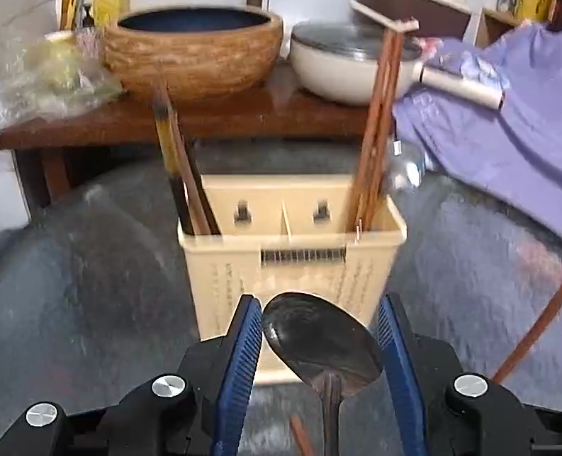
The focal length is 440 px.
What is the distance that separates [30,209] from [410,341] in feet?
3.26

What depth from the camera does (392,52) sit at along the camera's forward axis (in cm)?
27.5

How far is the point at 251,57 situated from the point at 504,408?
79.8 cm

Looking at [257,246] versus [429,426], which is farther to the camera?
[257,246]

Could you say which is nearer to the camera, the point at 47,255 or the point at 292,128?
the point at 47,255

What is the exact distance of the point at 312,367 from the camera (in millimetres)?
126

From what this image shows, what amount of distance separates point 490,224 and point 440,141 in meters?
0.33

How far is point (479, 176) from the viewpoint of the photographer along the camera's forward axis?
2.629 ft

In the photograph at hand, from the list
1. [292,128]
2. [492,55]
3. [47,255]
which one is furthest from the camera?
[492,55]

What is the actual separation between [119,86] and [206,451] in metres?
0.86

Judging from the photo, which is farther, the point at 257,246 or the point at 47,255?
the point at 47,255

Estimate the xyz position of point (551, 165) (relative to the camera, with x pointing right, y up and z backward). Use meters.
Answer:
(0.537, 0.118, -0.743)

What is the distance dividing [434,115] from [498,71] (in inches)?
7.65

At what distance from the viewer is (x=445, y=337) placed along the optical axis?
40.1cm

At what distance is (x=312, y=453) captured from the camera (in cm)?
30.4

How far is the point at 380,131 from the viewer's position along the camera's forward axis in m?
0.29

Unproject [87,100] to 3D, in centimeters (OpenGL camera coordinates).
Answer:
(-38.4, 23.9, -76.7)

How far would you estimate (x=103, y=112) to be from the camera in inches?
30.17

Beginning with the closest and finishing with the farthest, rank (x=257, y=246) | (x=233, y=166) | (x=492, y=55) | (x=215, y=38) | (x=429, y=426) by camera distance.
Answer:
(x=429, y=426) < (x=257, y=246) < (x=233, y=166) < (x=215, y=38) < (x=492, y=55)

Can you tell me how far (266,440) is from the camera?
0.31 metres

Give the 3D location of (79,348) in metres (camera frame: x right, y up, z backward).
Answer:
(-0.188, -0.113, -0.364)

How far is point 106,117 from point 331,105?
447mm

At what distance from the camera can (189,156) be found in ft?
0.95
